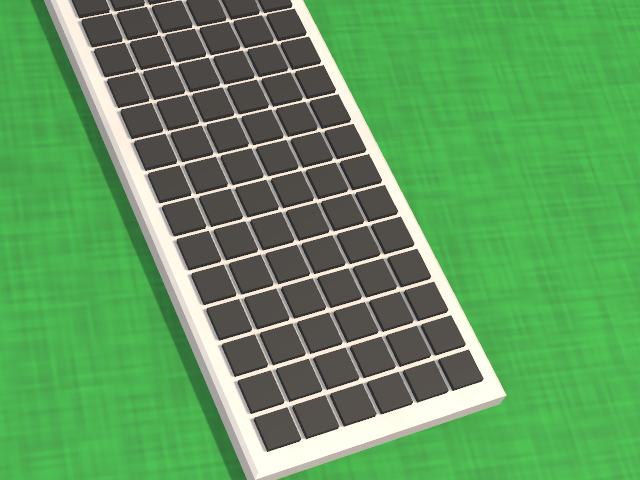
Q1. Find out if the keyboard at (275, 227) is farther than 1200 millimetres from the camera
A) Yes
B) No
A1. B)

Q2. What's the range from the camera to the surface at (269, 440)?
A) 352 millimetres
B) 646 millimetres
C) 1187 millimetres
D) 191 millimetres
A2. B)

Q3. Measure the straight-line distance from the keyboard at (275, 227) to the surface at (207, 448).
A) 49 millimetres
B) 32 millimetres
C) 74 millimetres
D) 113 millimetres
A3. D)

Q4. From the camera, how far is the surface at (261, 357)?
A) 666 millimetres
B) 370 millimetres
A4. A)

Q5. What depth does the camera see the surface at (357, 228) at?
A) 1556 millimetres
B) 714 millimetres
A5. B)

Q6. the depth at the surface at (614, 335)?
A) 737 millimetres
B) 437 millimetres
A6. A)

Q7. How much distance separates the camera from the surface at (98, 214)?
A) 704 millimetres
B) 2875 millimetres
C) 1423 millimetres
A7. A)

